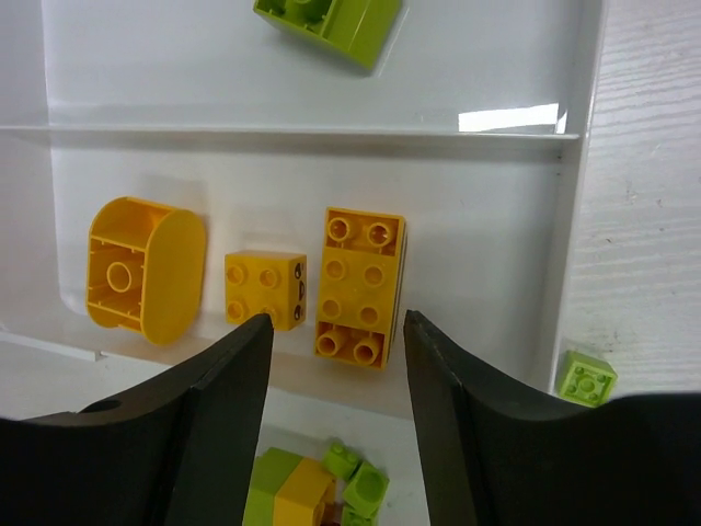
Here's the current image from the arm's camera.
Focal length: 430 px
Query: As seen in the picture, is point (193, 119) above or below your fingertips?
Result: above
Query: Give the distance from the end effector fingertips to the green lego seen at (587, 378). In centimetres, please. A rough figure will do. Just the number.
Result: 10
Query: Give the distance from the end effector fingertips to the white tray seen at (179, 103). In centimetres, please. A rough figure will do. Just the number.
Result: 14
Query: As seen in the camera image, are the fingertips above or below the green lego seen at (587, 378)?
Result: above
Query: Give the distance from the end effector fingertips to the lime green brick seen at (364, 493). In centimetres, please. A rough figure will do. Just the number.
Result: 10
